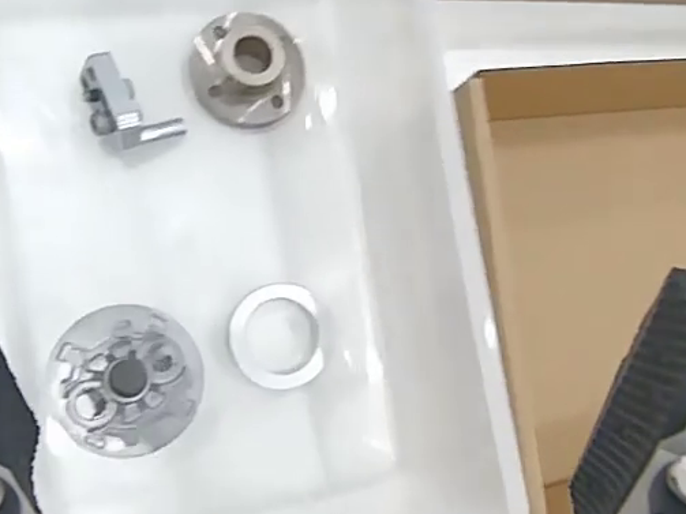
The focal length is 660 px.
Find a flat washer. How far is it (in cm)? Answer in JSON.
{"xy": [278, 336], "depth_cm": 31.8}
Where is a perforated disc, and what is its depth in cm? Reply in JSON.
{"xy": [127, 379], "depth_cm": 24.9}
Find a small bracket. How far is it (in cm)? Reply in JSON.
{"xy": [120, 108], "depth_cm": 28.7}
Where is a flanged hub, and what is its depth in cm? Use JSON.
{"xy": [240, 71], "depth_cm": 30.1}
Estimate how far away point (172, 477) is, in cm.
29.9
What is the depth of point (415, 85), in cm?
26.3
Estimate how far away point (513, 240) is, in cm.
35.5
